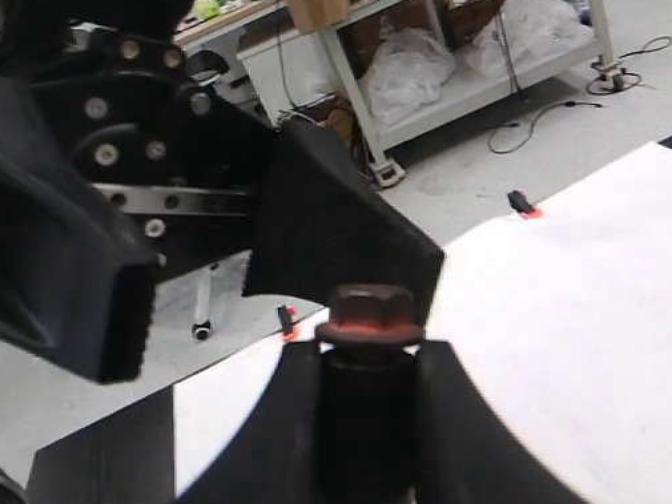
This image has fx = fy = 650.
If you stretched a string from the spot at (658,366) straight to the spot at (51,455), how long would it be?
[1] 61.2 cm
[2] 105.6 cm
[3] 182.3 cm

1

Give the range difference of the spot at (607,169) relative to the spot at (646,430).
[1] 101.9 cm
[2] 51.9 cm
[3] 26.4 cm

3

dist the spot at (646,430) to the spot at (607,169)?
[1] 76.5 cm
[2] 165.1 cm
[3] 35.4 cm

3

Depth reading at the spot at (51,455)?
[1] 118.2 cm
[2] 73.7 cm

2

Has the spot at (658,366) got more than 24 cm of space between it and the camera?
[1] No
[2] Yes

2

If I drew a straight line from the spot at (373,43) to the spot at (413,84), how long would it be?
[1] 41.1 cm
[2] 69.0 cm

1

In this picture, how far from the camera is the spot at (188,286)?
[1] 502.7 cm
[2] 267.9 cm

2

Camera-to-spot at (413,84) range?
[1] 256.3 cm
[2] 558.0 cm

1

